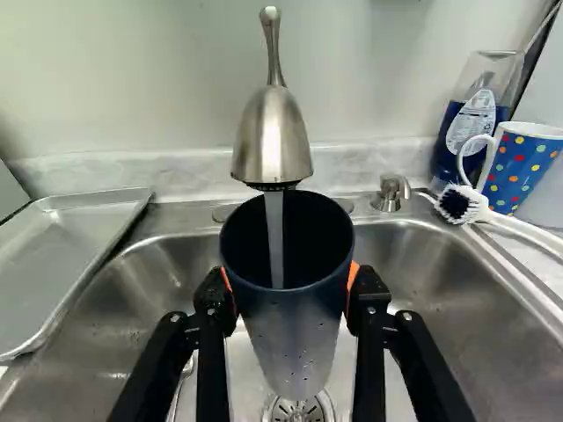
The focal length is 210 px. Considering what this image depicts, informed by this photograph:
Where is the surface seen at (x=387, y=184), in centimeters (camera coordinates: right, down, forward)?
(17.0, -6.0, 36.8)

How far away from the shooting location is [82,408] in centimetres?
22.8

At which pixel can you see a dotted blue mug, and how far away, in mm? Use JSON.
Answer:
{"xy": [519, 168], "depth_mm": 301}

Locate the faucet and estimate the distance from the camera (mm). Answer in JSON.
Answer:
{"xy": [273, 141], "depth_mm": 120}

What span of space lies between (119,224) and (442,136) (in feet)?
1.99

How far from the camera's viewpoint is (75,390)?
225 mm

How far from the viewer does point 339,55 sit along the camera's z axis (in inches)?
13.78

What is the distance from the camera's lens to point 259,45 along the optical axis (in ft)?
1.10

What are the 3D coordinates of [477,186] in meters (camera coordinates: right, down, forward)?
(0.326, -0.055, 0.363)

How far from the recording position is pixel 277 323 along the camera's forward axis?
0.330 feet

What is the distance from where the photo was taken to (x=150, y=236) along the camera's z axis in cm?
34.9

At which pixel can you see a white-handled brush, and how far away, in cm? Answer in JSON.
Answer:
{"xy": [519, 229], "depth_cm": 30.7}

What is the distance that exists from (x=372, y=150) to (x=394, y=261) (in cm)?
22.3

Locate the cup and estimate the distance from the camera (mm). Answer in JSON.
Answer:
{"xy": [295, 330], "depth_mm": 104}

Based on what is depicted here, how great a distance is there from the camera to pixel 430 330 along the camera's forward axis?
1.305 ft

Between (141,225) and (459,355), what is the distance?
22.77 inches

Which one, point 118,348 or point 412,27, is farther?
point 412,27

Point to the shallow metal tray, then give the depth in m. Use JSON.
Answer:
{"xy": [66, 251], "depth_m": 0.314}

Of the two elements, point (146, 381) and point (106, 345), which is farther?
point (106, 345)

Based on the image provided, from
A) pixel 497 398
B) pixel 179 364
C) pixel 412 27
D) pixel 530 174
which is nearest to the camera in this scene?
pixel 179 364

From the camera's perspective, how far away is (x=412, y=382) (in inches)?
3.95

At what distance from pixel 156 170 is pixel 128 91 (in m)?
0.14
